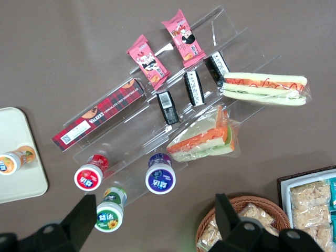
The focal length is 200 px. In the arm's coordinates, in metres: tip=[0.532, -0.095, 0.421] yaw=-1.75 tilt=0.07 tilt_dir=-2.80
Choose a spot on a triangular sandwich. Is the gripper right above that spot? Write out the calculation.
Triangular sandwich: at (204, 137)
Where the gripper would land: (162, 118)
Error right in the picture: about 0.076 m
Error up in the picture: about -0.006 m
Picture right, in the arm's axes = (cos(yaw), sin(yaw)) = (cos(-1.75), sin(-1.75)) = (-0.178, -0.984)
Picture up, in the arm's axes = (-sin(yaw), cos(yaw)) = (0.984, -0.178)
Move = error right * picture right + error up * picture up = 0.076 * (-0.178, -0.984) + (-0.006) * (0.984, -0.178) = (-0.019, -0.074) m
Target = tip + move = (0.532, -0.095) + (-0.019, -0.074) = (0.513, -0.169) m
Distance to move = sqrt((-0.019)^2 + (-0.074)^2) = 0.076 m
Lined up (within 0.02 m)? 0.076 >= 0.02, so no
